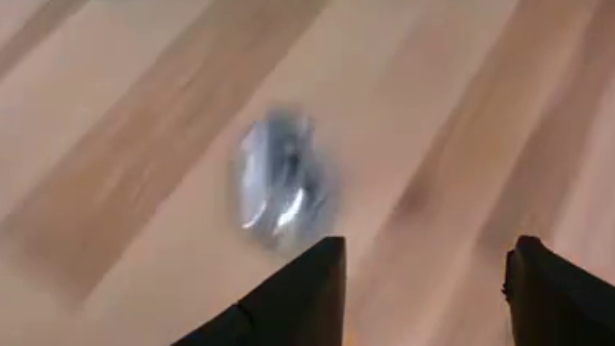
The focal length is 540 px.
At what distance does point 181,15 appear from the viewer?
27.6 cm

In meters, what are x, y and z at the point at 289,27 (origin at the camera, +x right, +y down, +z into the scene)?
(-0.009, -0.077, 0.284)

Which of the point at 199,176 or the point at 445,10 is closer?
the point at 199,176

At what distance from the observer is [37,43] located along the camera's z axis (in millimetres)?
260

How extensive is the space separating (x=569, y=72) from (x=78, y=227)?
274 millimetres

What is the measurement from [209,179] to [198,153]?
0.046 feet

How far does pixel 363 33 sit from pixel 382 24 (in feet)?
0.043

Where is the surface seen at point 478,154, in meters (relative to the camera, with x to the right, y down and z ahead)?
(0.092, -0.010, 0.279)

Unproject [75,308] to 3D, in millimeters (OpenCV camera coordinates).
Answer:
(-92, 55, 228)

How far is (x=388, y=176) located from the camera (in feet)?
0.875

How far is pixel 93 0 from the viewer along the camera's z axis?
10.69 inches

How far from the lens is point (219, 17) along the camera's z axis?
27.9 centimetres

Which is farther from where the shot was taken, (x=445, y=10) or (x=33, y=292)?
(x=445, y=10)

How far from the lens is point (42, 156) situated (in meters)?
0.245

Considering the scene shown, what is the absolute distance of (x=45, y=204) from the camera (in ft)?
0.784

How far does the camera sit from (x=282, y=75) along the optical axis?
27.5cm

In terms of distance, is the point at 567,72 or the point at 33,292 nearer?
the point at 33,292

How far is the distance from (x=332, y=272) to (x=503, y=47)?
0.256 metres

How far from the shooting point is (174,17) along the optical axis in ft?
0.904

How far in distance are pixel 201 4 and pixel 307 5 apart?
0.055m

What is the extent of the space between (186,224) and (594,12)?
277 mm
